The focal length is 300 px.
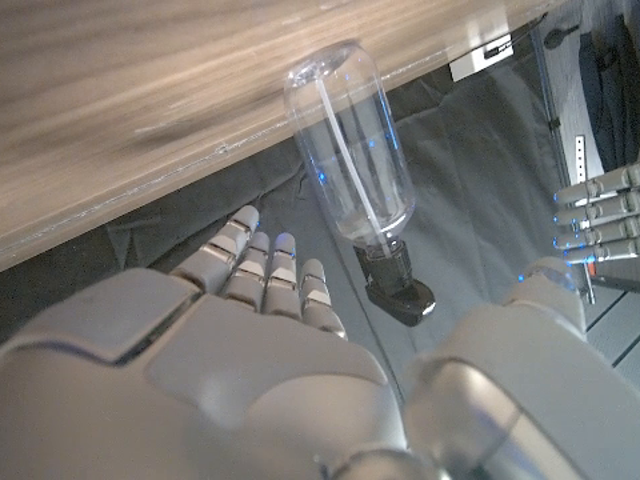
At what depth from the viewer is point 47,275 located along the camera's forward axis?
1.751 feet

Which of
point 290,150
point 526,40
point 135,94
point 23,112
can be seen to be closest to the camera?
point 23,112

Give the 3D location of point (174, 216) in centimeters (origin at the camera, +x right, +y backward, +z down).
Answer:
(-30.1, -60.0, -4.4)

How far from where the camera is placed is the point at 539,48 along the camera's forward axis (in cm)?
94.6

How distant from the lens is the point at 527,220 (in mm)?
1033

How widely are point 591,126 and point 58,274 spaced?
259.9cm

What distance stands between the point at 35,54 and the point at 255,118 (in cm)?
21.6

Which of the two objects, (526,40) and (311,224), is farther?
(526,40)

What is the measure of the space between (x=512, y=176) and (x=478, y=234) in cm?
21.6

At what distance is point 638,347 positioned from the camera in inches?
72.57

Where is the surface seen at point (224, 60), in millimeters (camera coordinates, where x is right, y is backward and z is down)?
(-39, -121, -67)

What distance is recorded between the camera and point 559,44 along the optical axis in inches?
75.24

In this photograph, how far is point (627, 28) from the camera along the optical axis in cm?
158.5

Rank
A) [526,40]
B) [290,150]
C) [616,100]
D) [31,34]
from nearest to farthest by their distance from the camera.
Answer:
1. [31,34]
2. [290,150]
3. [526,40]
4. [616,100]

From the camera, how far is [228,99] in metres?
0.180

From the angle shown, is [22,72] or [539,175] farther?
[539,175]

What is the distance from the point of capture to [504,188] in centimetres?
96.9

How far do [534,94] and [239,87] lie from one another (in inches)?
44.31

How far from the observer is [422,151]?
0.820 meters

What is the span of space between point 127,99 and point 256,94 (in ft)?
0.327

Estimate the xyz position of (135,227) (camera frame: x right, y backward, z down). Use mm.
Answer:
(-368, -577, -23)

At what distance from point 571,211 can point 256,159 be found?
20.97 inches

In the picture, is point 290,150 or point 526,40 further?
point 526,40
